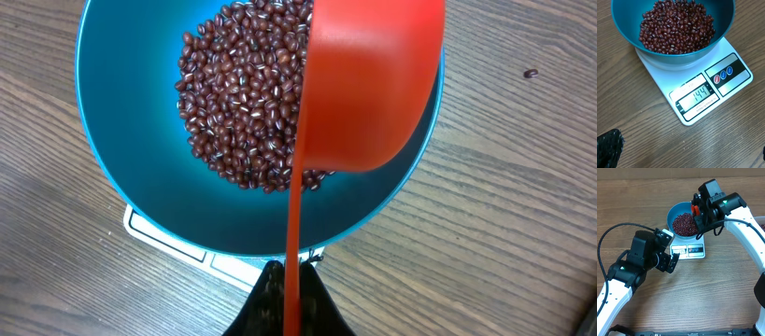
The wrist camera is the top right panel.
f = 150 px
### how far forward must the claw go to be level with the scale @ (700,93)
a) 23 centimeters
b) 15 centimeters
b

